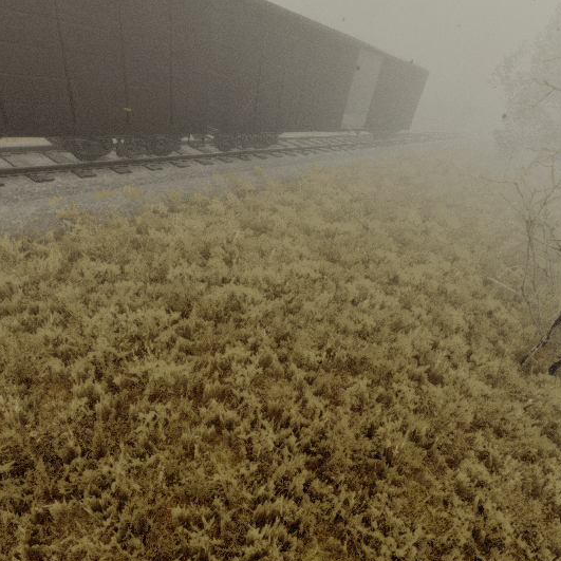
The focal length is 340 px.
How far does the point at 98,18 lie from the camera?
8.00m

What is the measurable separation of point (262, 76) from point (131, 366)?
36.4ft

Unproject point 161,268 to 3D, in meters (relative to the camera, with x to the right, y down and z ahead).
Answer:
(-2.41, -0.21, 7.12)

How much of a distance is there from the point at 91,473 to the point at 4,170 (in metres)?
8.04

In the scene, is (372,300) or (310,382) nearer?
(310,382)

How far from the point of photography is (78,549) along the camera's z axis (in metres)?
3.18

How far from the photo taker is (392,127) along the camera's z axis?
22880mm

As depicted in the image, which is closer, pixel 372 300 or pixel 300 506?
pixel 300 506

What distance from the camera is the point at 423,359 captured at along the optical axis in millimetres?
6255

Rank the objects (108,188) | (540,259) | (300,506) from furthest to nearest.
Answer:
(540,259) → (108,188) → (300,506)

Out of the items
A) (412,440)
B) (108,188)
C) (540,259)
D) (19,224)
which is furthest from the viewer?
(540,259)

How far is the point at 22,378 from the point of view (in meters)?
4.92

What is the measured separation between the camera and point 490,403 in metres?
5.27

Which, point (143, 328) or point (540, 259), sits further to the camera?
point (540, 259)

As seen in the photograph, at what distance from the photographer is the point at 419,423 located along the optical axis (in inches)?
197

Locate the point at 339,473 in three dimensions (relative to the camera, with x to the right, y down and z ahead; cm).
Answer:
(78, 252, 420)

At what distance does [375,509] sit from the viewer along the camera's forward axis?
3877 mm

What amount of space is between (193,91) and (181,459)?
1004 centimetres

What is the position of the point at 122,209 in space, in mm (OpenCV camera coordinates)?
(-3992, -1765, 9036)

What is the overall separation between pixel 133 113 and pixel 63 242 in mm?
4207

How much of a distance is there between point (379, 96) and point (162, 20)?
46.2 feet

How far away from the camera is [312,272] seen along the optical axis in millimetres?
7843

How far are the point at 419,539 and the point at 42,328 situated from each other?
6045 mm
